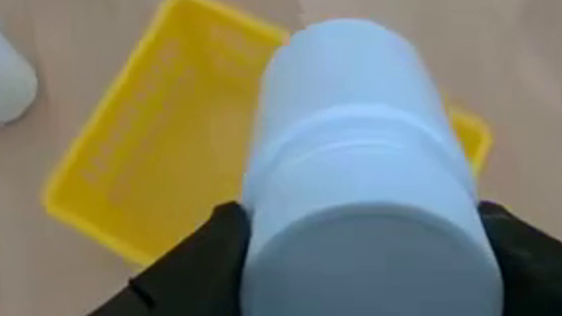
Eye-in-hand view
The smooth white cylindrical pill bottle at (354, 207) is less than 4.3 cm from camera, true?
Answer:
Nope.
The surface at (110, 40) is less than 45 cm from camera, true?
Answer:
Yep.
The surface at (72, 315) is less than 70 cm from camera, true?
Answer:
Yep.
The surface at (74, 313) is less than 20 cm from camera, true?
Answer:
Nope.
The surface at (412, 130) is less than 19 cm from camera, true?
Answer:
Yep.
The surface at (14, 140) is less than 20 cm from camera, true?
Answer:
Nope.
